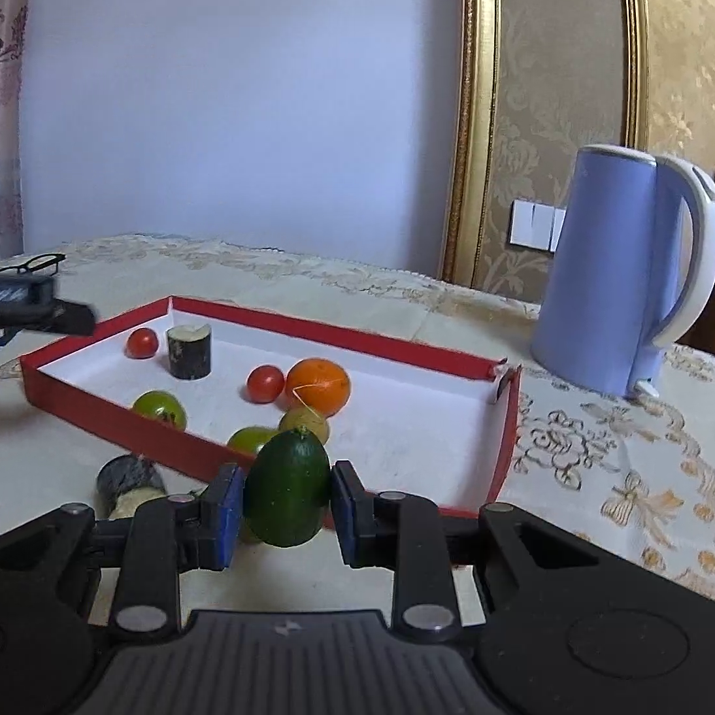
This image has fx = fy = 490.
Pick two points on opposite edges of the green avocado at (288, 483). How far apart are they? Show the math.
Actual size ≈ 3.6 cm
Opposite edges: (272, 545), (303, 429)
Apparent size = √((303 − 272)² + (545 − 429)²) = 120 px
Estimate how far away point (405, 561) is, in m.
0.072
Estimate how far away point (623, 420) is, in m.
0.340
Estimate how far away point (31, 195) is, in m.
1.288
